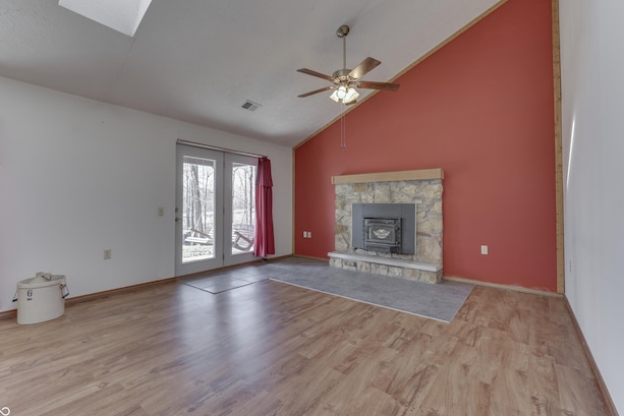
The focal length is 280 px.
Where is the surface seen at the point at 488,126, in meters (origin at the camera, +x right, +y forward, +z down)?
(2.36, 3.79, -1.09)

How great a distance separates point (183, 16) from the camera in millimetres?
2513

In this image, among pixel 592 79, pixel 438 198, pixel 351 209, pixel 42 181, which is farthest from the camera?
pixel 351 209

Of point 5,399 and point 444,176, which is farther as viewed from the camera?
point 444,176

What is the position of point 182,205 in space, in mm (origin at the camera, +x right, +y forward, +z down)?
(-1952, 4175, -29)

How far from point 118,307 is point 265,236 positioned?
8.67 feet

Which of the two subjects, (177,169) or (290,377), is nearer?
(290,377)

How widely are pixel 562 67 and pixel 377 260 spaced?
3.19 m

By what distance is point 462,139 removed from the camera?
157 inches

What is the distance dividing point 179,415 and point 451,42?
16.8 ft

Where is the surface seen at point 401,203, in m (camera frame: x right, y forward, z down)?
(1.40, 4.38, -0.06)

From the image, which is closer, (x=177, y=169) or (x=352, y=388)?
(x=352, y=388)

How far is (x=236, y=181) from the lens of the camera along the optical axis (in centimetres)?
497

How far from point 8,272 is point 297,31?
3.86 metres

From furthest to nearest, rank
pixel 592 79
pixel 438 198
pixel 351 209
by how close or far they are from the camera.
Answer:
pixel 351 209, pixel 438 198, pixel 592 79

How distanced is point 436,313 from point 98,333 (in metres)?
3.11

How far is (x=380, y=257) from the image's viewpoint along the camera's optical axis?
4.49 m

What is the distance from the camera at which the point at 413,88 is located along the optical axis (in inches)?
173

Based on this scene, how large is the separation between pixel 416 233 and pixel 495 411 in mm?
2899

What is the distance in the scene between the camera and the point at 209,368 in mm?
1867

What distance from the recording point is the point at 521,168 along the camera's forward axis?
11.6ft

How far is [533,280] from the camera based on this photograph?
346 centimetres

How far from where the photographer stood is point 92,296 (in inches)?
127
